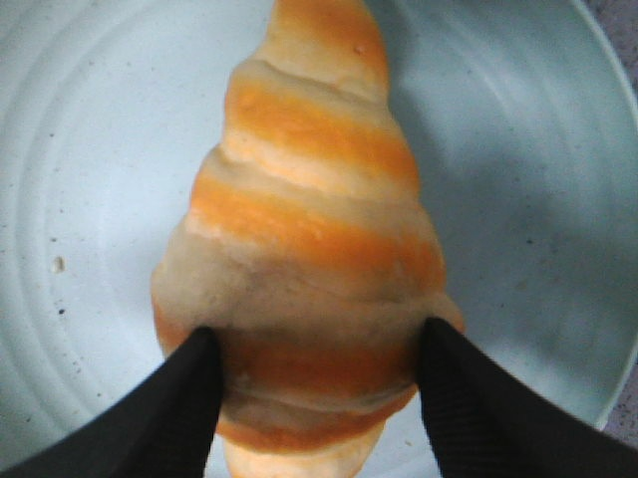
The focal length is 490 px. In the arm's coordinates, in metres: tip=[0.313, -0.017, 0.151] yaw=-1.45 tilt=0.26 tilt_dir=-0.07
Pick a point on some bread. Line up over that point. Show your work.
Bread: pixel (304, 254)
Spot straight below the gripper: (325, 361)
Offset right in the picture ≈ -0.005 m
Offset up in the picture ≈ 0.027 m
Picture right, in the arm's axes = (cos(yaw), sin(yaw)) = (cos(-1.45), sin(-1.45)) = (0.121, -0.993)
Picture up, in the arm's axes = (-sin(yaw), cos(yaw)) = (0.993, 0.121)
Move = offset right × picture right + offset up × picture up = -0.005 × (0.121, -0.993) + 0.027 × (0.993, 0.121) = (0.026, 0.008) m
Goal = tip + move = (0.313, -0.017) + (0.026, 0.008) = (0.339, -0.009) m
Distance to move = √(0.026² + 0.008²) = 0.027 m
Lined up already (within 0.02 m)? 0.027 ≥ 0.02, so no
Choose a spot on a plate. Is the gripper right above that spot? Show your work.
Plate: pixel (514, 105)
Spot straight below the gripper: (325, 361)
Offset right in the picture ≈ 0.063 m
Offset up in the picture ≈ 0.065 m
Picture right, in the arm's axes = (cos(yaw), sin(yaw)) = (cos(-1.45), sin(-1.45)) = (0.121, -0.993)
Picture up, in the arm's axes = (-sin(yaw), cos(yaw)) = (0.993, 0.121)
Move = offset right × picture right + offset up × picture up = 0.063 × (0.121, -0.993) + 0.065 × (0.993, 0.121) = (0.072, -0.055) m
Goal = tip + move = (0.313, -0.017) + (0.072, -0.055) = (0.385, -0.072) m
Distance to move = √(0.072² + (-0.055)²) = 0.091 m
Lined up (within 0.02 m)? 0.091 ≥ 0.02, so no
